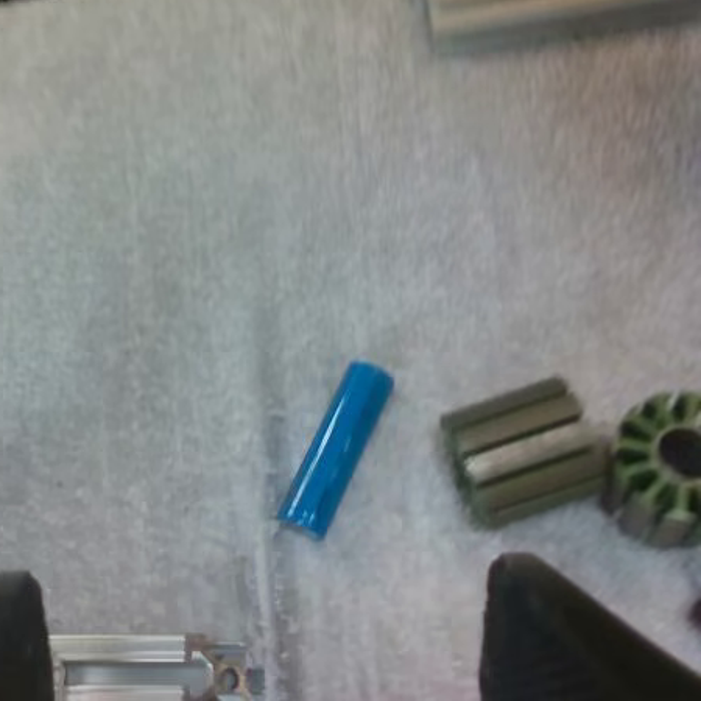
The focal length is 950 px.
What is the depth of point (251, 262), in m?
0.391
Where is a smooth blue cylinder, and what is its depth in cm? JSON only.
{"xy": [335, 450], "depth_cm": 33.3}
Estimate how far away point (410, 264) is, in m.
0.374
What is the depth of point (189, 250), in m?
0.401
